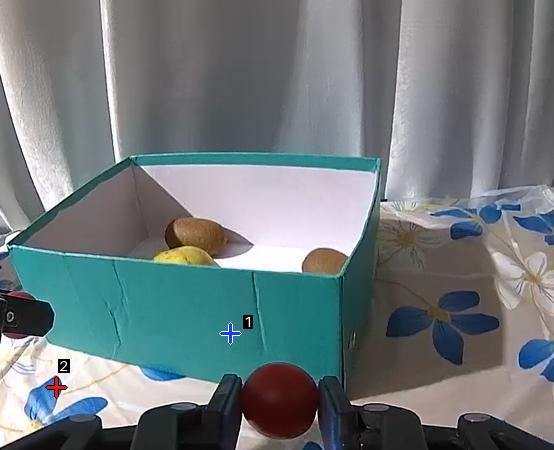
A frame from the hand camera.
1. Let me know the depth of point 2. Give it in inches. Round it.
13 inches
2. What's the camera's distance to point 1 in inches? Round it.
12 inches
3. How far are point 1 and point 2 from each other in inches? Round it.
7 inches
